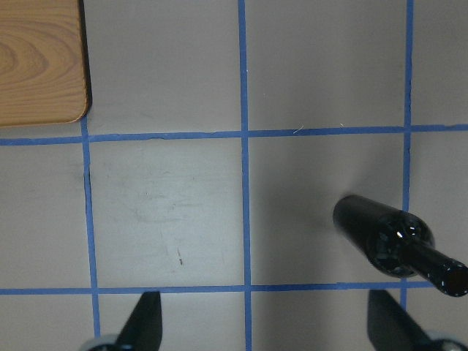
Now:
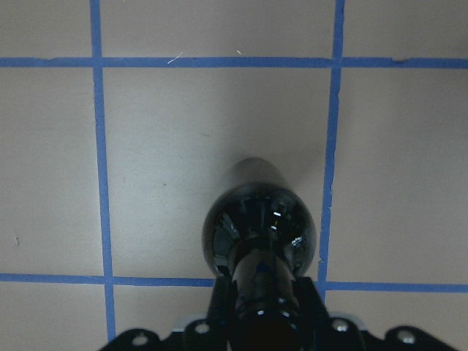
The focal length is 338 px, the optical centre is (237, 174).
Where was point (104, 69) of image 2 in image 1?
[249, 138]
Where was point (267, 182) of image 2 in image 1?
[397, 211]
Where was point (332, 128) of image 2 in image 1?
[406, 172]
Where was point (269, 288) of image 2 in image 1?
[444, 260]
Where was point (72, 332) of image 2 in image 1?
[218, 330]
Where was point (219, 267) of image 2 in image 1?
[381, 260]
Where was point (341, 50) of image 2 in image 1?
[410, 121]
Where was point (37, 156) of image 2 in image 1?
[199, 200]
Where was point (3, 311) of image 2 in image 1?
[165, 316]
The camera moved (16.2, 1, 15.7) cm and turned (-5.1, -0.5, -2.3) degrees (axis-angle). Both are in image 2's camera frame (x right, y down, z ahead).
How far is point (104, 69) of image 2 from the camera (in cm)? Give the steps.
Same point in image 1: (249, 138)
Lens distortion: small
Corrected for the turn = (249, 138) rotated by (5.1, 0.5, 2.3) degrees = (254, 108)
Shift in x = 254 - 104 = 150 px
Pixels from centre = 254 - 237 = 17 px
Depth = (focal length × move right - pixels from centre × move ahead) / shift = (338 × 16.2 - 17 × 15.7) / 150 = (5475.6 - 266.9) / 150 = 5208.7 / 150 = 34.7 cm
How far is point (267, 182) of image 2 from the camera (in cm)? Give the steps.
Same point in image 1: (397, 211)
Lens distortion: small
Corrected for the turn = (397, 211) rotated by (5.1, 0.5, 2.3) degrees = (399, 187)
Shift in x = 399 - 267 = 132 px
Pixels from centre = 399 - 237 = 162 px
Depth = (focal length × move right - pixels from centre × move ahead) / shift = (338 × 16.2 - 162 × 15.7) / 132 = (5475.6 - 2543.4) / 132 = 2932.2 / 132 = 22.2 cm
